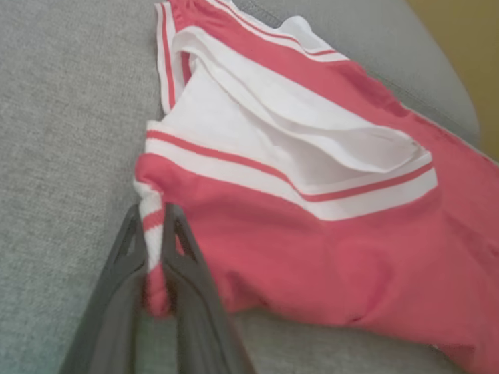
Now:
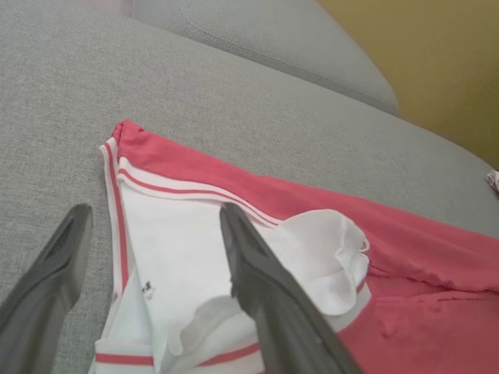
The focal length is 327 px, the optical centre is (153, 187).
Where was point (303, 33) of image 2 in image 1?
[386, 30]
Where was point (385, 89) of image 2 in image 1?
[469, 114]
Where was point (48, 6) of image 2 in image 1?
out of view
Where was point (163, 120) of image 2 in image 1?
hidden
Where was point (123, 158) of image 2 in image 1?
moved
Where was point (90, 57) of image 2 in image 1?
[104, 48]
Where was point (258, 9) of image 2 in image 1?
out of view
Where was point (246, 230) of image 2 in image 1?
on the gripper
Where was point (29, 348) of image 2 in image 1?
on the gripper
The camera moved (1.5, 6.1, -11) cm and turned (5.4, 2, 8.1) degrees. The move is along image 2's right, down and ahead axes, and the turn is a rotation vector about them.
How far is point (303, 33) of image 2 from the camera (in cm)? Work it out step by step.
In image 1: (386, 30)
Lens distortion: too large to triangulate
Depth ≈ 65.7 cm
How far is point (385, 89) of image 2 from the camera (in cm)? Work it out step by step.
In image 1: (469, 114)
Lens distortion: too large to triangulate
Depth ≈ 69.0 cm
